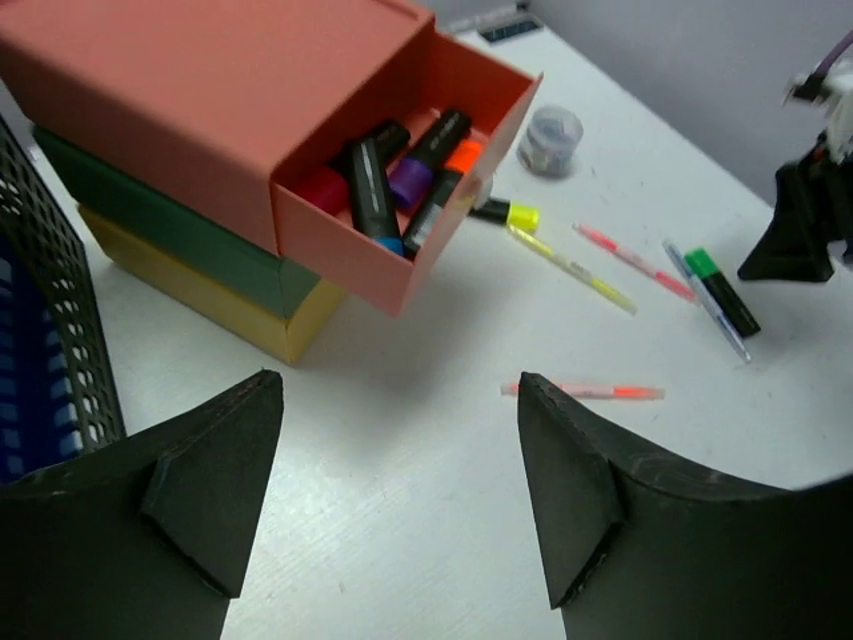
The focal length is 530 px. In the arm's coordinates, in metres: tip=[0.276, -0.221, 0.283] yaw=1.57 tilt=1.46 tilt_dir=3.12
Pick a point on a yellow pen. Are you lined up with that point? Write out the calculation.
Yellow pen: pixel (525, 239)
Going straight down, the gripper lands at: (348, 552)
Error right in the picture ≈ 0.160 m
Error up in the picture ≈ 0.308 m
Picture right, in the arm's axes = (cos(yaw), sin(yaw)) = (cos(1.57), sin(1.57)) = (0.001, 1.000)
Picture up, in the arm's axes = (-sin(yaw), cos(yaw)) = (-1.000, 0.001)
Move = error right · picture right + error up · picture up = 0.160 · (0.001, 1.000) + 0.308 · (-1.000, 0.001) = (-0.308, 0.160) m
Goal = tip + move = (0.276, -0.221) + (-0.308, 0.160) = (-0.032, -0.061) m
Distance to move = √((-0.308)² + 0.160²) = 0.347 m
Lined up (within 0.02 m)? 0.347 ≥ 0.02, so no
